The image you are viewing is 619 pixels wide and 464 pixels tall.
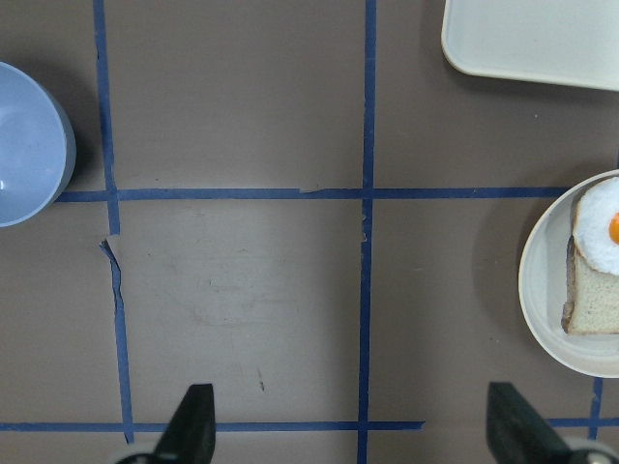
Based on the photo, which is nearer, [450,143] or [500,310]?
[450,143]

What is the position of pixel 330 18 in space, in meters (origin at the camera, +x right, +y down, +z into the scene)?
(0.016, -0.192, 0.399)

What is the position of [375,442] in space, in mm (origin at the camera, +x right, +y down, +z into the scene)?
(66, 216, 465)

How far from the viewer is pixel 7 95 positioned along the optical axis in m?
0.394

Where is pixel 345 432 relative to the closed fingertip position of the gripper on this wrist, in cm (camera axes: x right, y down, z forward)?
(2.2, 14.8, 30.3)

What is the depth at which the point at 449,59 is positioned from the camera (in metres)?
0.396

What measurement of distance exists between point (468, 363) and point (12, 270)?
1.503 feet

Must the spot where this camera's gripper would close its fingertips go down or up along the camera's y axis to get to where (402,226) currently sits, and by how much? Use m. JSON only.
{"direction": "up", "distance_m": 0.064}

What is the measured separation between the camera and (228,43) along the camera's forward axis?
1.318 feet

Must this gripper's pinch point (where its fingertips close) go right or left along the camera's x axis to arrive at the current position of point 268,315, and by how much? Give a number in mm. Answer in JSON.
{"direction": "left", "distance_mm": 55}

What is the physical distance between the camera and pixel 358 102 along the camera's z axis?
0.411 m

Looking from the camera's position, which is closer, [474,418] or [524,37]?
[524,37]

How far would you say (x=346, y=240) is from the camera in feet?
1.415

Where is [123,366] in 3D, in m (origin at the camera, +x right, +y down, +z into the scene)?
(-0.189, 0.133, 0.449)

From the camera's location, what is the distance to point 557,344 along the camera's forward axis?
436mm

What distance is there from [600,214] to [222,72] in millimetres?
362

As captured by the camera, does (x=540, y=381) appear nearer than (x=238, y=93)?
No

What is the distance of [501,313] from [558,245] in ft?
0.279

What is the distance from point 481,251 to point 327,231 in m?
0.150

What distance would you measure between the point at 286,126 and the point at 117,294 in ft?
0.757

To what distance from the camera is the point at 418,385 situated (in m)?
0.456

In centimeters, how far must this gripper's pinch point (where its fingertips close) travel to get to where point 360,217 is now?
27.9

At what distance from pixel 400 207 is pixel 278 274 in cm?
13.4

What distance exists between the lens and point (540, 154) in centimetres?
42.0

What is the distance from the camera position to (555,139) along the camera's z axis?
418 mm
